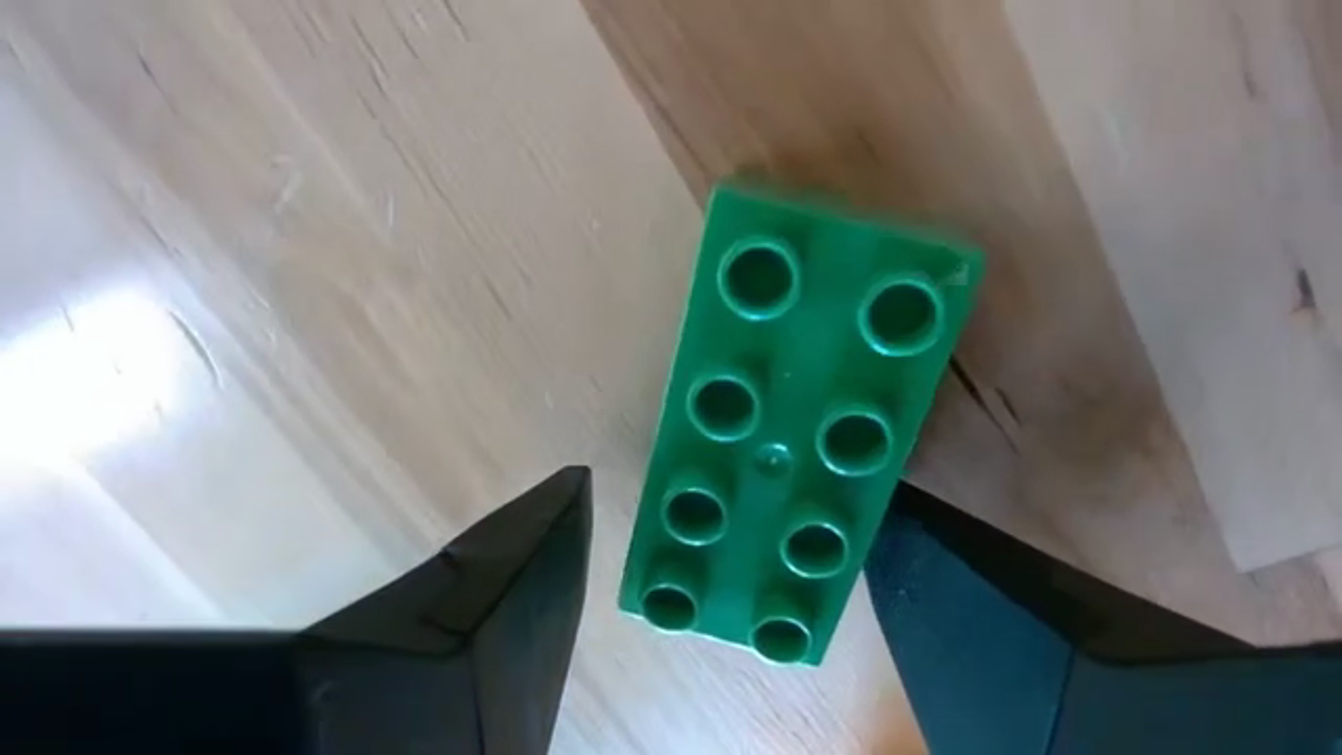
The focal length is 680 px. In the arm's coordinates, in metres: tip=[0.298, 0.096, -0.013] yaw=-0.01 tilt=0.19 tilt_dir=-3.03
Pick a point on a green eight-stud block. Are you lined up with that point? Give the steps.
Green eight-stud block: at (808, 428)
Where the gripper would land: (738, 502)
Error right in the image: about 0.010 m
Error up in the image: about 0.023 m
Image right, in the arm's axes = (cos(yaw), sin(yaw)) = (cos(-0.01), sin(-0.01)) = (1.000, -0.010)
Image up, in the arm's axes = (-sin(yaw), cos(yaw)) = (0.010, 1.000)
Move = error right * image right + error up * image up = 0.010 * (1.000, -0.010) + 0.023 * (0.010, 1.000) = (0.010, 0.023) m
Goal = tip + move = (0.298, 0.096) + (0.010, 0.023) = (0.308, 0.119) m
Length of the move = sqrt(0.010^2 + 0.023^2) = 0.025 m
Lined up (within 0.02 m)? 0.025 >= 0.02, so no
